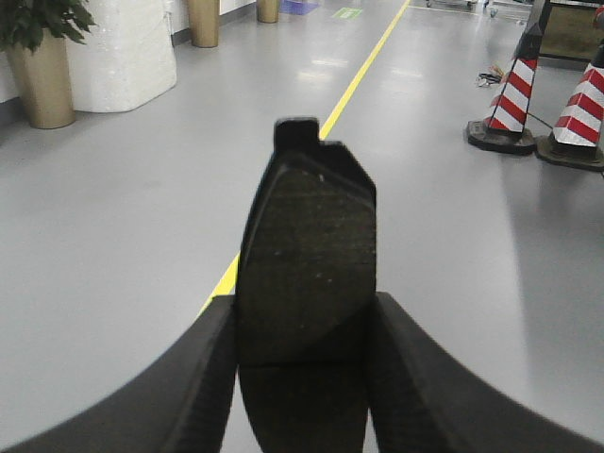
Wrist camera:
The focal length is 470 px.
Input: Report the point-to-point distance between the spot at pixel [174, 142] and the spot at pixel [599, 303]. (Unit: feet) Use a full sentence.
Output: Between the spot at pixel [174, 142] and the spot at pixel [599, 303], the distance is 6.9 feet.
Input: Does the spot at pixel [561, 393] lie farther from the camera than the spot at pixel [599, 303]? Yes or no?
Output: no
Input: What is the depth value of the spot at pixel [424, 87]? (Unit: feet) Use a full sentence.
Output: The spot at pixel [424, 87] sits 11.9 feet from the camera.
Input: Now find how far the spot at pixel [465, 140] is from the spot at pixel [350, 325]. (Unit: feet) Use a full sentence.
Output: The actual distance between the spot at pixel [350, 325] and the spot at pixel [465, 140] is close to 9.5 feet.
